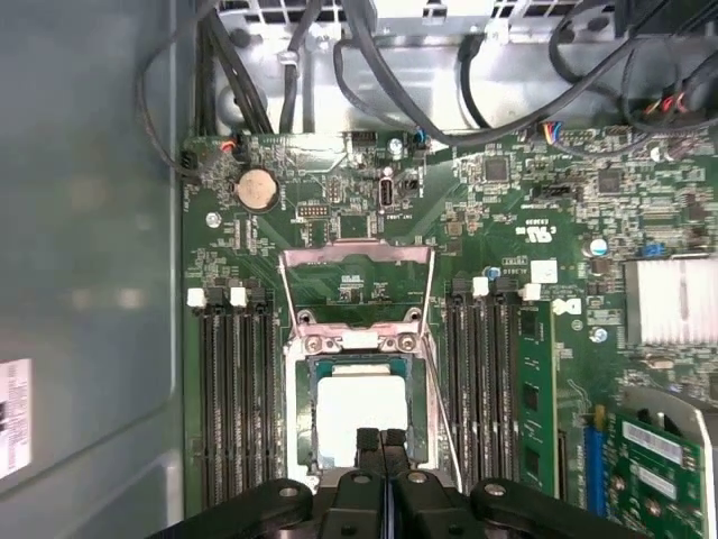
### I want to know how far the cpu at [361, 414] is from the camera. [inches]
8 in.

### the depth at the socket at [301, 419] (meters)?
0.22 m.

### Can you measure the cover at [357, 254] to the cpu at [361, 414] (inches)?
3 in.

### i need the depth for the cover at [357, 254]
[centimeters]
23 cm.

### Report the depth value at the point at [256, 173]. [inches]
9 in.

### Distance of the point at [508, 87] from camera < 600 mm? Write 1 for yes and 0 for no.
1

